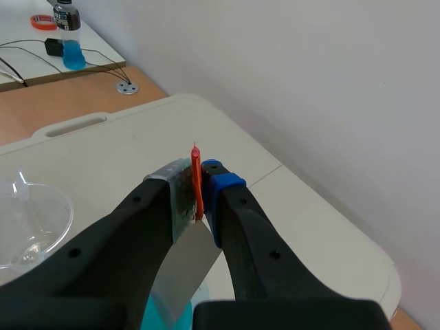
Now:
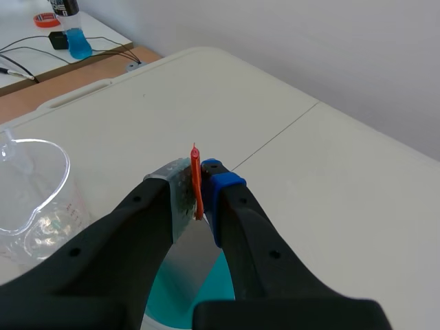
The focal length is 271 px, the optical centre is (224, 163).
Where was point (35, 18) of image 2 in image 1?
[32, 18]
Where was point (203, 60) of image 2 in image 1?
[190, 108]
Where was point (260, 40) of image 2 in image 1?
[244, 92]
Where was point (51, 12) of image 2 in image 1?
[50, 16]
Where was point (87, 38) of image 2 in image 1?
[82, 50]
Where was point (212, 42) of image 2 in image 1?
[201, 82]
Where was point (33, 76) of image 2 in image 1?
[22, 80]
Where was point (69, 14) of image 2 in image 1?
[70, 29]
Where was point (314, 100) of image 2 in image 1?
[279, 161]
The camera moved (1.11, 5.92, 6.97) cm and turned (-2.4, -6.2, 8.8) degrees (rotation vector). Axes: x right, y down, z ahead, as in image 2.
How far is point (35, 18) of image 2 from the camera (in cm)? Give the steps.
In image 1: (32, 18)
Lens distortion: small
Without the rotation = (32, 18) rotated by (2.4, 6.2, -8.8) degrees = (51, 42)
Shift in y = 42 - 18 = 24 px
Pixels from centre = 42 - 163 = -121 px
Depth = (focal length × move down - pixels from centre × move ahead) / shift = (271 × 5.92 - (-121) × 6.97) / 24 = (1604.32 - (-843.37)) / 24 = 2447.69 / 24 = 102.0 cm
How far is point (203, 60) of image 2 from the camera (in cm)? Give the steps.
In image 1: (190, 108)
Lens distortion: small
Without the rotation = (190, 108) rotated by (2.4, 6.2, -8.8) degrees = (210, 100)
Shift in y = 100 - 60 = 40 px
Pixels from centre = 100 - 163 = -63 px
Depth = (focal length × move down - pixels from centre × move ahead) / shift = (271 × 5.92 - (-63) × 6.97) / 40 = (1604.32 - (-439.11)) / 40 = 2043.43 / 40 = 51.1 cm
